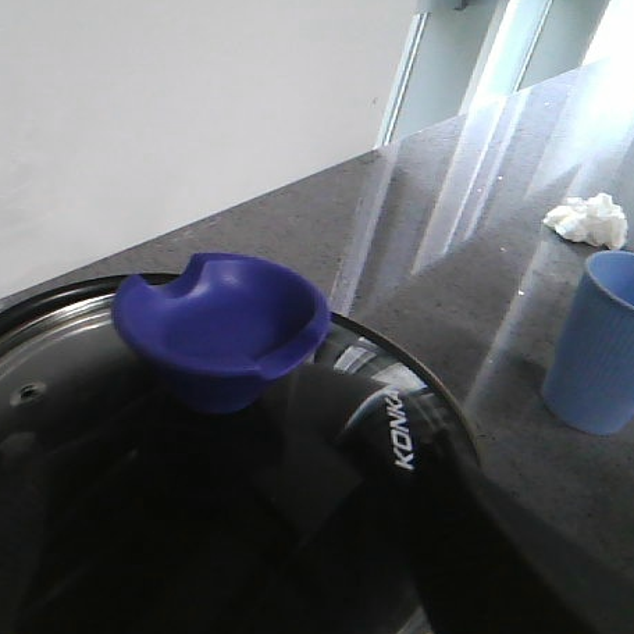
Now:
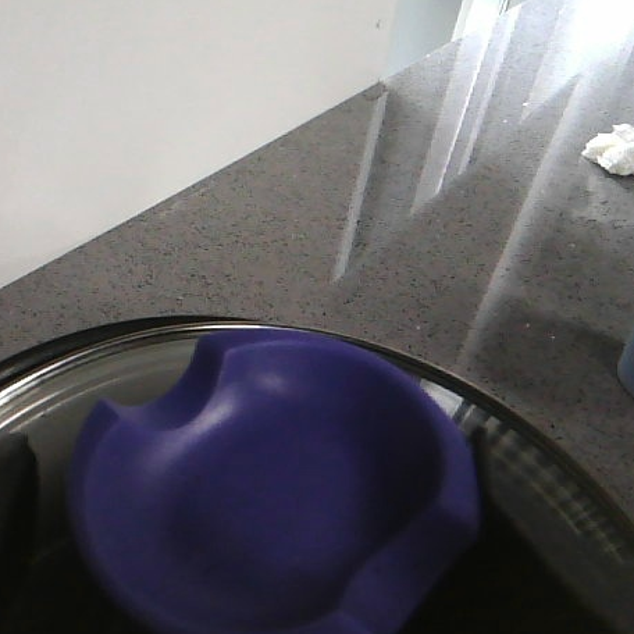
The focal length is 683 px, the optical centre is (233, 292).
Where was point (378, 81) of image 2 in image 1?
[373, 149]
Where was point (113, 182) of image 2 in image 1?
[134, 209]
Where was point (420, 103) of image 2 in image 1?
[406, 169]
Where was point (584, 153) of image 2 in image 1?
[545, 221]
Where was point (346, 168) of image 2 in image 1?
[334, 217]
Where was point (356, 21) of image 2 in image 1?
[352, 96]
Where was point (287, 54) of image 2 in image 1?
[289, 119]
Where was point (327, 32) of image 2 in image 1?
[325, 103]
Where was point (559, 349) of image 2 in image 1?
[495, 371]
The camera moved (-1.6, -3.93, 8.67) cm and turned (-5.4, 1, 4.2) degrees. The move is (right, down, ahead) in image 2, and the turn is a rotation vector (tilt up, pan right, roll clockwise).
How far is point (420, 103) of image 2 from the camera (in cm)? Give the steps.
Match in image 1: (406, 169)
Lens distortion: small
With the camera's turn undone = (406, 169) rotated by (5.4, -1, -4.2) degrees = (385, 90)
Parallax in x = 385 - 420 = -35 px
Pixels from centre = 385 - 233 = 152 px
Depth = (focal length · move right - pixels from centre · move ahead) / parallax = (683 · (-1.6) - 152 · 8.67) / (-35) = (-1092.8 - 1317.84) / (-35) = -2410.64 / (-35) = 68.9 cm
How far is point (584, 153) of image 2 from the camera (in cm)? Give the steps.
Match in image 1: (545, 221)
Lens distortion: small
With the camera's turn undone = (545, 221) rotated by (5.4, -1, -4.2) degrees = (527, 133)
Parallax in x = 527 - 584 = -57 px
Pixels from centre = 527 - 233 = 294 px
Depth = (focal length · move right - pixels from centre · move ahead) / parallax = (683 · (-1.6) - 294 · 8.67) / (-57) = (-1092.8 - 2548.98) / (-57) = -3641.78 / (-57) = 63.9 cm
